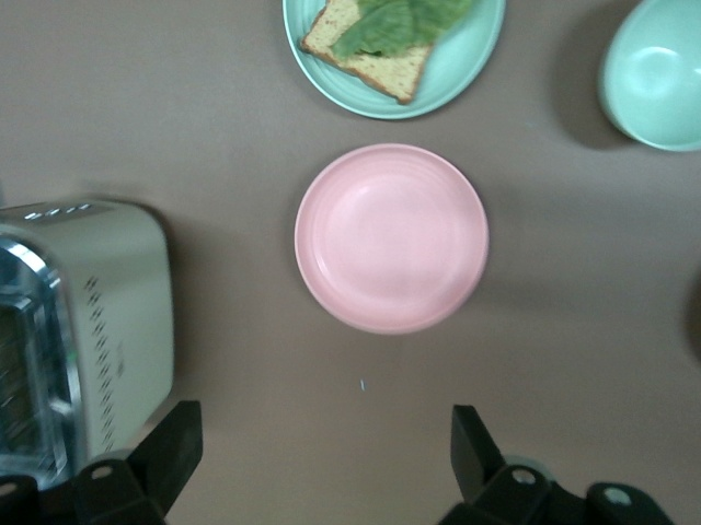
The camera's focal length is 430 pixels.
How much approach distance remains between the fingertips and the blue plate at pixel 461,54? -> approximately 25.8 cm
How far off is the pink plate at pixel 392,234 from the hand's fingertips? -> approximately 31.4 cm
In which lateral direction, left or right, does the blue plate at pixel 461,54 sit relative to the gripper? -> right
